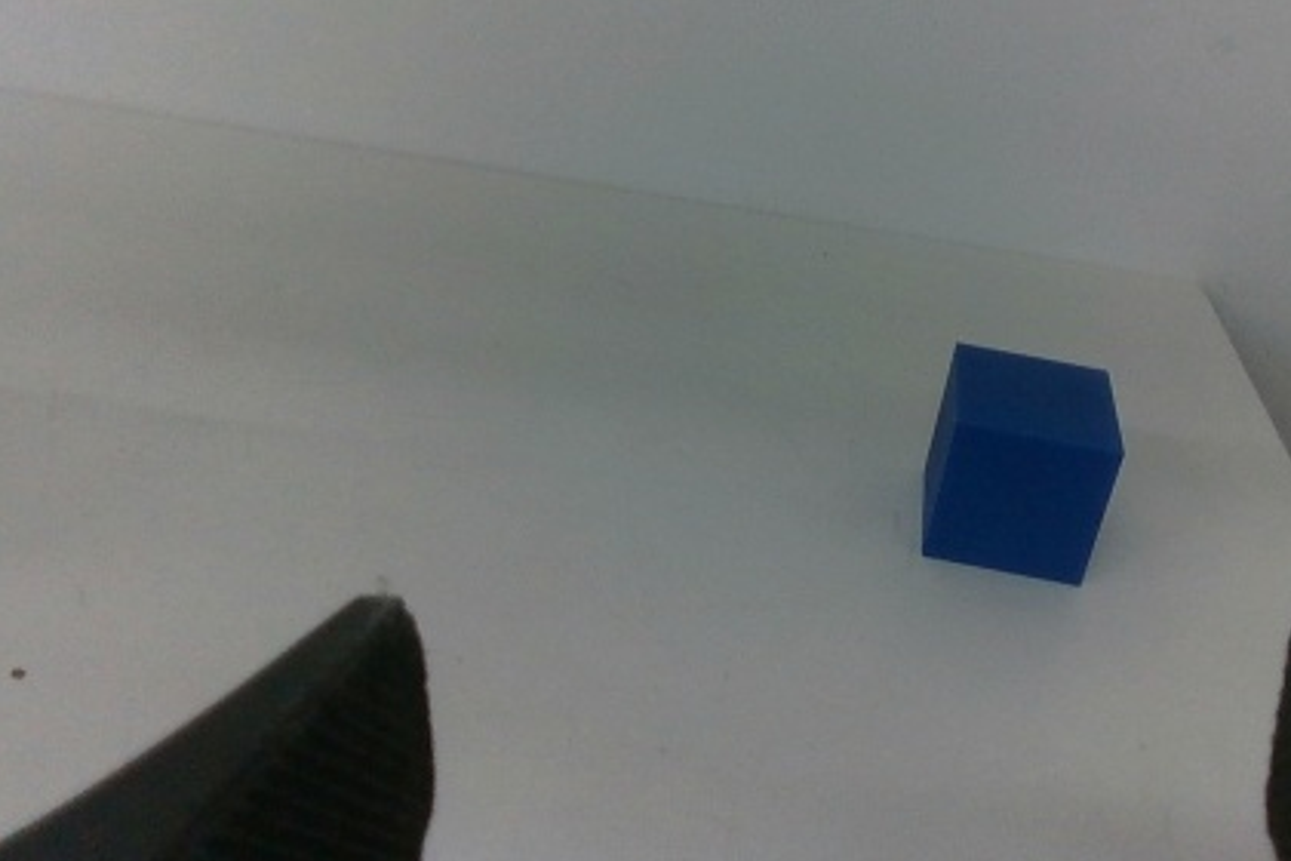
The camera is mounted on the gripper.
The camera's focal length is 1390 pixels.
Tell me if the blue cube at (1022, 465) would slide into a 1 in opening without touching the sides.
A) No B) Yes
A
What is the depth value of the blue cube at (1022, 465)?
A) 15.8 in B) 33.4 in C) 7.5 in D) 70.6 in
A
